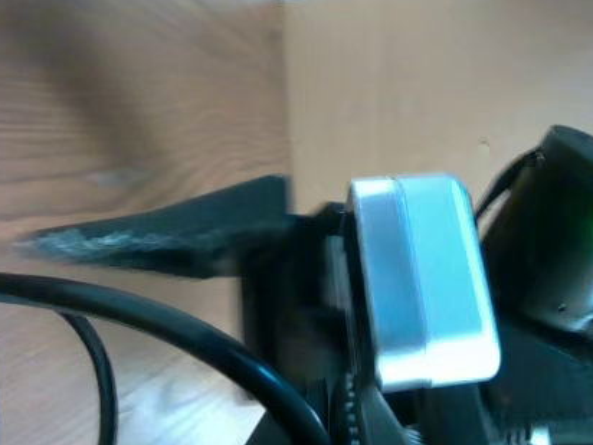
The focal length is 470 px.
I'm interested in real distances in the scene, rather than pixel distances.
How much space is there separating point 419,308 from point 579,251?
4.03 inches

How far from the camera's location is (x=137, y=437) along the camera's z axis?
1.536ft

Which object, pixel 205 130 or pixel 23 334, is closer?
pixel 23 334

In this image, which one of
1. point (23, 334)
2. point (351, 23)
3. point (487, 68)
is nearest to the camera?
point (23, 334)

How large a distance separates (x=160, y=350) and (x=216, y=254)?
15.27 inches

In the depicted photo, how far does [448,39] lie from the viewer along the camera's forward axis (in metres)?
0.803

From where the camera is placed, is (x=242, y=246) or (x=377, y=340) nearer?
(x=377, y=340)

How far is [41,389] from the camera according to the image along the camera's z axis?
1.197ft

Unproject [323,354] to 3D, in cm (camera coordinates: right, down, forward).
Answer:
(0.8, 4.0, 13.9)

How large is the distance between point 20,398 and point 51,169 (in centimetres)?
17.2

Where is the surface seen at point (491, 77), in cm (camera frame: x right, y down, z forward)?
(33.7, -25.1, 78.8)

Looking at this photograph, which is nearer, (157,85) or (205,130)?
(157,85)

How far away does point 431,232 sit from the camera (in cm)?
9.0

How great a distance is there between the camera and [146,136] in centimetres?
49.5

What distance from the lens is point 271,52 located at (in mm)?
837

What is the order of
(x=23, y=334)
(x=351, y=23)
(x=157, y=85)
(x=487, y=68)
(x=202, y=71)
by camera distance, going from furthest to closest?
(x=351, y=23) → (x=487, y=68) → (x=202, y=71) → (x=157, y=85) → (x=23, y=334)

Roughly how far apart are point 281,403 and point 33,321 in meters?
0.349

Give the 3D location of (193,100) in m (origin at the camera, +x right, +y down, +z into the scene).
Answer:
(-0.125, -0.150, 0.588)

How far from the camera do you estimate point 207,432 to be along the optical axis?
0.599 m

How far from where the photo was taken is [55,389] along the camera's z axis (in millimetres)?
378

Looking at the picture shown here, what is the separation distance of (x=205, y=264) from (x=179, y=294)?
39.3 cm

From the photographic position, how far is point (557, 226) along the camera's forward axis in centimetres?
15.7

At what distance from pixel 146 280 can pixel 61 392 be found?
0.443ft
